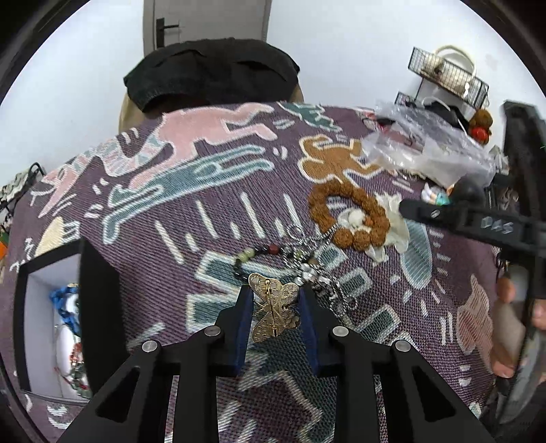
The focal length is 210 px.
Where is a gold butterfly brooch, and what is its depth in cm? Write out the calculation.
Position in the image: (275, 312)
Edges: (273, 278), (277, 336)
Span in the image = sqrt((277 - 273)^2 + (336 - 278)^2) = 58 px
Actual span: about 4.2 cm
Distance = focal length * actual span / span in the image = 210 * 4.2 / 58 = 15.2 cm
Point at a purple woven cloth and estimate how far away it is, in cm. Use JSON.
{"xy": [205, 211], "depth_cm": 20.4}
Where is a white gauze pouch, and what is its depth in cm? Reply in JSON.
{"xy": [392, 225], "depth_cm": 20.0}
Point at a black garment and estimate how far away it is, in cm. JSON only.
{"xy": [212, 68], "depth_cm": 39.1}
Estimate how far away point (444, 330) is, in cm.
14.7
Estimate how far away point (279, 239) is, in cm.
19.4
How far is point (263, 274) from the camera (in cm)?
17.2
